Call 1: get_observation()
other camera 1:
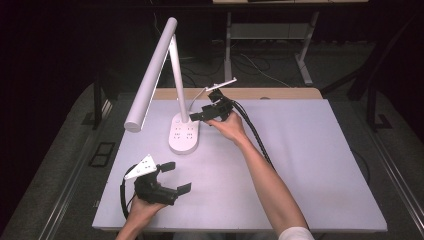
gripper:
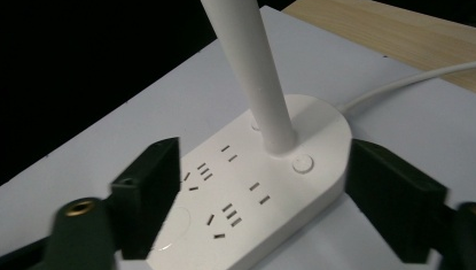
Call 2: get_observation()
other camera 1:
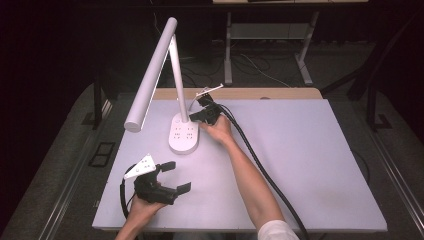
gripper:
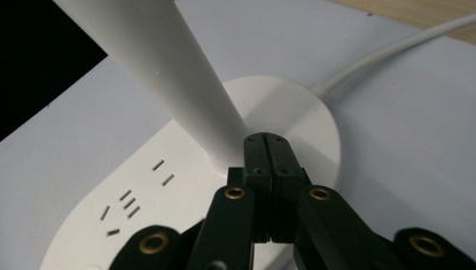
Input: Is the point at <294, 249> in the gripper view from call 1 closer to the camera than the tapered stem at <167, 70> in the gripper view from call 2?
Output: No
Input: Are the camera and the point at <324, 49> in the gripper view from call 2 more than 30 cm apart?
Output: No
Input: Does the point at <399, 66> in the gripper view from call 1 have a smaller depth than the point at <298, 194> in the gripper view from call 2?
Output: No
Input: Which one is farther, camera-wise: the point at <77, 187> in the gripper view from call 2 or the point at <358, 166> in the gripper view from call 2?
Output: point at <77, 187> in the gripper view from call 2
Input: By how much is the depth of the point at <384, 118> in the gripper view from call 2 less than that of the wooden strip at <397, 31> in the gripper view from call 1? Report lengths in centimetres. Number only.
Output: 14.9
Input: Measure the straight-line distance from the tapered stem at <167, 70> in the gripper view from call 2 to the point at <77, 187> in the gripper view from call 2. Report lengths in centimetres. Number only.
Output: 18.2
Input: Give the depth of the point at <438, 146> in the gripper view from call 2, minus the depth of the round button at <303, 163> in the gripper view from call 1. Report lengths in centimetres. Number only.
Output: -4.8
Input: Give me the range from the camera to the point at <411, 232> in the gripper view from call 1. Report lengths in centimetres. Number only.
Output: 6.7
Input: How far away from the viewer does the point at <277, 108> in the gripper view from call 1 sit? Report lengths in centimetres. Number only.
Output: 15.2
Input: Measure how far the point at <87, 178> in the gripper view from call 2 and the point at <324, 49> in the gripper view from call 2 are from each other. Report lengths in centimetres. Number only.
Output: 21.2
